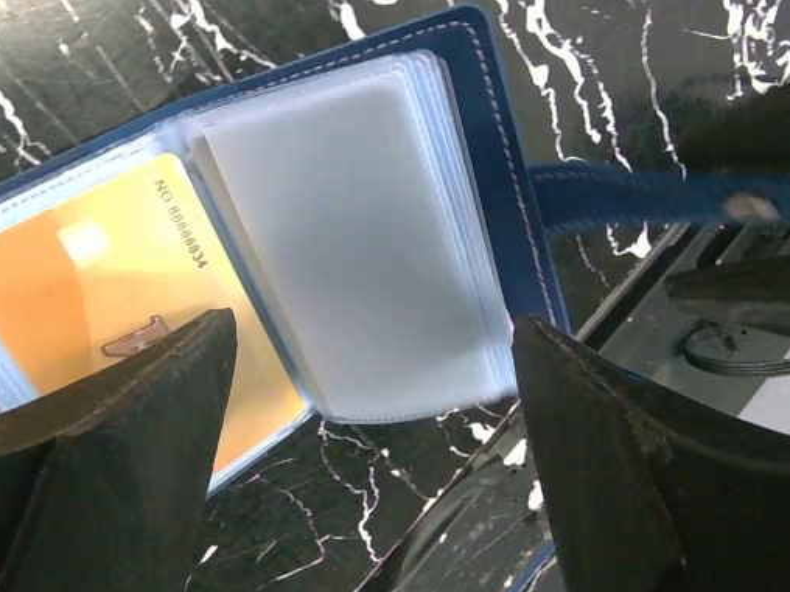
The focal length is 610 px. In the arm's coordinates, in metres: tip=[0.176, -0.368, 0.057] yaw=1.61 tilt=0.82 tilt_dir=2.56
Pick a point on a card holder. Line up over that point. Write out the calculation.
Card holder: pixel (383, 216)
Where the gripper would land: (350, 313)
Offset right in the image ≈ 0.004 m
Offset up in the image ≈ 0.026 m
Image right, in the arm's axes = (cos(yaw), sin(yaw)) = (cos(1.61), sin(1.61)) = (-0.039, 0.999)
Image up, in the arm's axes = (-sin(yaw), cos(yaw)) = (-0.999, -0.039)
Move = offset right · image right + offset up · image up = 0.004 · (-0.039, 0.999) + 0.026 · (-0.999, -0.039) = (-0.026, 0.003) m
New position = tip + move = (0.176, -0.368) + (-0.026, 0.003) = (0.150, -0.365) m
Distance to move = √((-0.026)² + 0.003²) = 0.026 m
Lined up before moving (within 0.02 m)? 0.026 ≥ 0.02, so no
